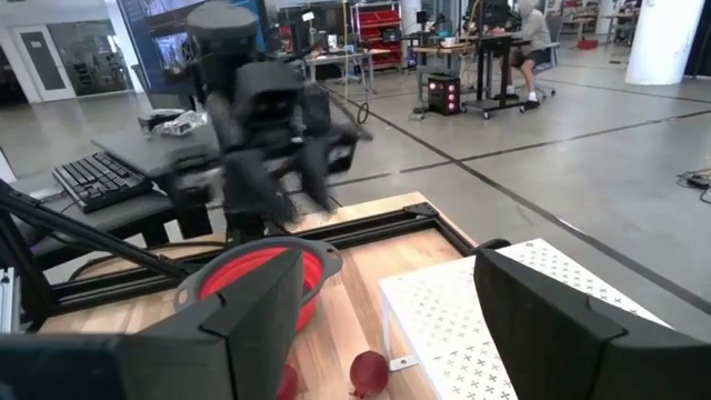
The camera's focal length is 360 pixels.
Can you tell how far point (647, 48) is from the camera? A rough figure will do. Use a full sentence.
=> From the lens, point (647, 48) is about 490 centimeters away.
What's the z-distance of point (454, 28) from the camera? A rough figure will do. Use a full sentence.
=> The image puts point (454, 28) at a depth of 493 centimeters.
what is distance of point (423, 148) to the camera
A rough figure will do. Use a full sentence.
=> Point (423, 148) sits 382 centimeters from the camera.
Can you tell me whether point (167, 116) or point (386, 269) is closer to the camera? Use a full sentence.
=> Of point (167, 116) and point (386, 269), the shallower in depth is point (386, 269).
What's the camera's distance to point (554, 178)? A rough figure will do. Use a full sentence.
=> From where the picture was taken, point (554, 178) is about 290 centimeters away.
